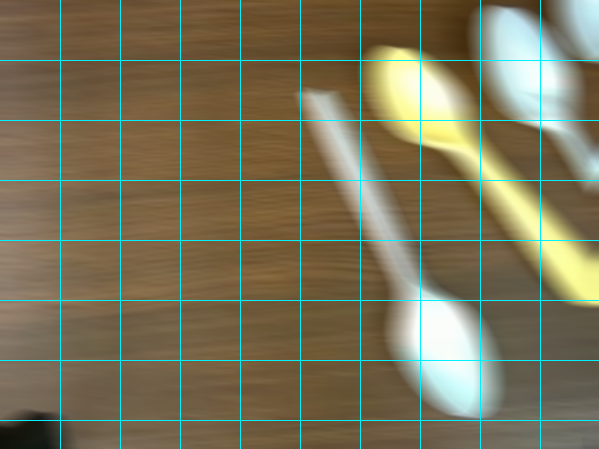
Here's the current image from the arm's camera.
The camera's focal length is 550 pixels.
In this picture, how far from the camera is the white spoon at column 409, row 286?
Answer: It's roughly 0.258 m from the lens.
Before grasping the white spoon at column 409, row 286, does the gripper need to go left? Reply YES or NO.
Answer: NO
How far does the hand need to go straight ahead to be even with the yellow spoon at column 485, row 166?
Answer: Around 0.179 m forward.
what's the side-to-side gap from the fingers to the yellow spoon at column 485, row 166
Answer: Best guess: 0.073 m right.
